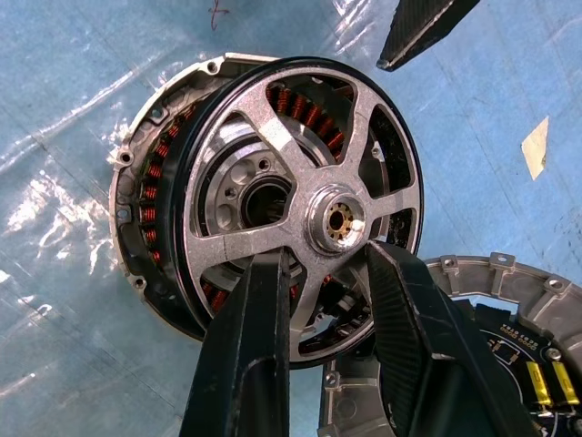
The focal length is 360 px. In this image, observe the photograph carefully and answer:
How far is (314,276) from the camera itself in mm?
94

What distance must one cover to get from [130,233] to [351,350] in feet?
0.24

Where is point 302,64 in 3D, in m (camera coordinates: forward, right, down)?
(0.091, 0.004, -0.040)

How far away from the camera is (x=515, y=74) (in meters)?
0.19

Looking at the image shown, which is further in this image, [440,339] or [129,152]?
[129,152]

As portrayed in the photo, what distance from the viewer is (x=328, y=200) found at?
9.0 cm

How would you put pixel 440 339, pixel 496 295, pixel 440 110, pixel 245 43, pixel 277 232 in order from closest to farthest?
pixel 440 339 < pixel 277 232 < pixel 496 295 < pixel 245 43 < pixel 440 110

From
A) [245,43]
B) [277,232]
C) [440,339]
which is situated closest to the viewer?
[440,339]

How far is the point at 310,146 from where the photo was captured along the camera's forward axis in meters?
0.11

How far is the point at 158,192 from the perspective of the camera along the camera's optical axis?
0.303 ft

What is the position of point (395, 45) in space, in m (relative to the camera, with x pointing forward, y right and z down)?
(0.097, 0.030, -0.048)

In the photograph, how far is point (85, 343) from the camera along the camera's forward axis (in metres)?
0.12

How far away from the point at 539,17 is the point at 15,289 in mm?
274

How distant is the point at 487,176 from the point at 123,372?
0.20 metres

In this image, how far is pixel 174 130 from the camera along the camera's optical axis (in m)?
0.10

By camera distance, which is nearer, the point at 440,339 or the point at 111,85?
the point at 440,339

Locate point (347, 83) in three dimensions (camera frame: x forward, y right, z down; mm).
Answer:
(98, 17, -38)

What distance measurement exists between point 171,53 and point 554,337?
0.478 feet

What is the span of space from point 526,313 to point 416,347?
2.44 inches

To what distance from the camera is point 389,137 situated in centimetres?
10.7

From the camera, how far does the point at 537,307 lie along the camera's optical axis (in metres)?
0.10

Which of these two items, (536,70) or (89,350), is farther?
(536,70)

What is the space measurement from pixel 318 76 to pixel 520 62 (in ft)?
0.53
